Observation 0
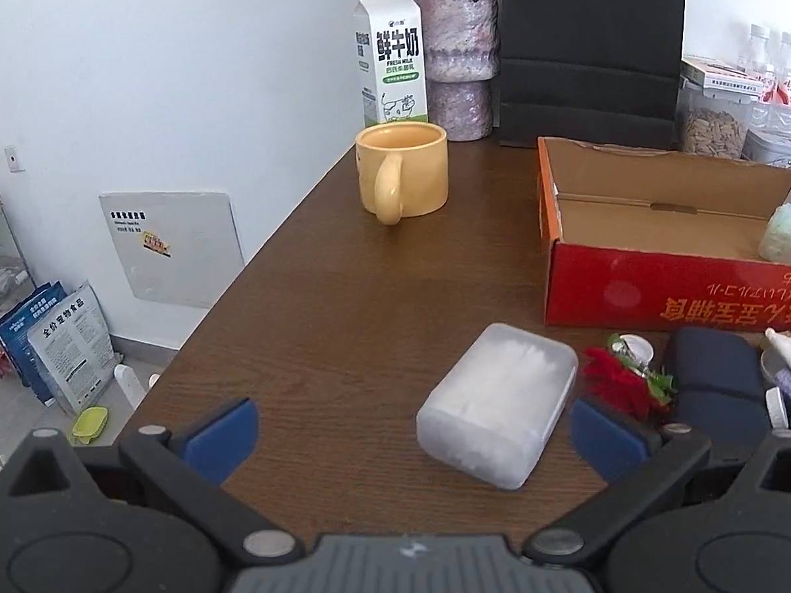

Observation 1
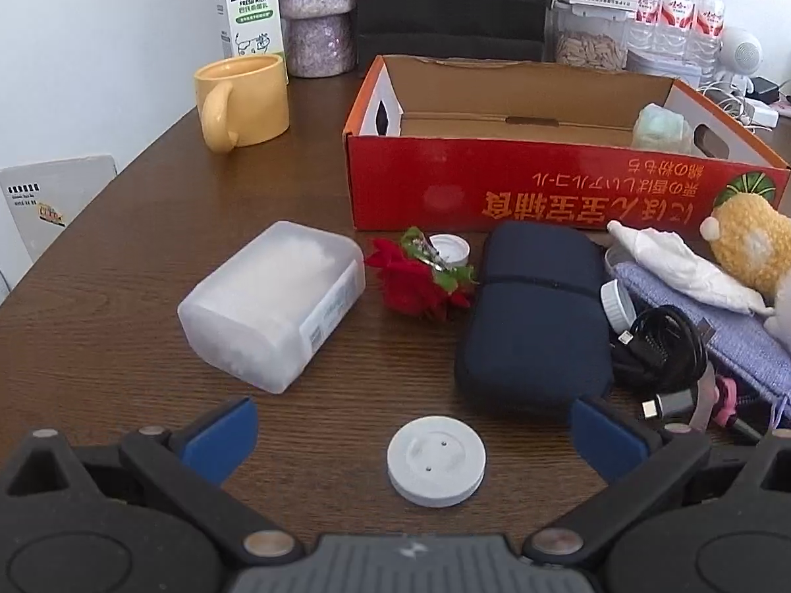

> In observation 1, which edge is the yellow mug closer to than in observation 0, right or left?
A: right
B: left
B
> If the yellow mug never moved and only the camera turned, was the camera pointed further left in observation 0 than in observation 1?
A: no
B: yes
B
